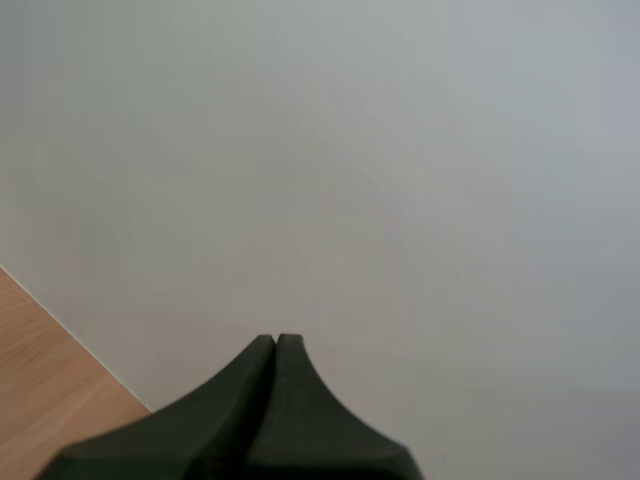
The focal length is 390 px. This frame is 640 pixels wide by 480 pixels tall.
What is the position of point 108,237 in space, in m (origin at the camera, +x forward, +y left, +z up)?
(0.438, 0.243, 0.007)

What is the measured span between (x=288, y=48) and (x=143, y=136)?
0.17 meters

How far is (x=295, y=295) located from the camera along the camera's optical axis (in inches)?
14.78

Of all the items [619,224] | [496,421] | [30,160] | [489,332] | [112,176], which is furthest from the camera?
[30,160]

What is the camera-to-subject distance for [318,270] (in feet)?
1.17

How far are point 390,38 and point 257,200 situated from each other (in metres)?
0.17

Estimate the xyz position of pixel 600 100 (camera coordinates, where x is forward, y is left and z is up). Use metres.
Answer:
(0.255, -0.185, 0.096)

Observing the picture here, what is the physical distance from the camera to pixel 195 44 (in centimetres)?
32.9

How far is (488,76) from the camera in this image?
0.27 metres

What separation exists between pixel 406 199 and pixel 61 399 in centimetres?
45.7

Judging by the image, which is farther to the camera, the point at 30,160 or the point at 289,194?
the point at 30,160

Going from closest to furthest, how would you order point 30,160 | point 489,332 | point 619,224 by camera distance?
point 619,224
point 489,332
point 30,160

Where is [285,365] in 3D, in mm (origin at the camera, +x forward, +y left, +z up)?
(94, 9, -29)

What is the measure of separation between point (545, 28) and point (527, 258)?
0.16m

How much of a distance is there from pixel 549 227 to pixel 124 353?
491 mm

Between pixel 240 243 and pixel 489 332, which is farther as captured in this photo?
pixel 240 243

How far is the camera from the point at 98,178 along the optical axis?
415 millimetres

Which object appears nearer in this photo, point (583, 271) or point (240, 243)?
point (583, 271)

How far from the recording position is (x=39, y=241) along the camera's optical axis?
483 millimetres

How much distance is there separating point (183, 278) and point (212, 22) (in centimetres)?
25.0

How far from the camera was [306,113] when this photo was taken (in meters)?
0.32

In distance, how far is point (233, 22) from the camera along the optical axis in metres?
0.31

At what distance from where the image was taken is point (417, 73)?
281 millimetres
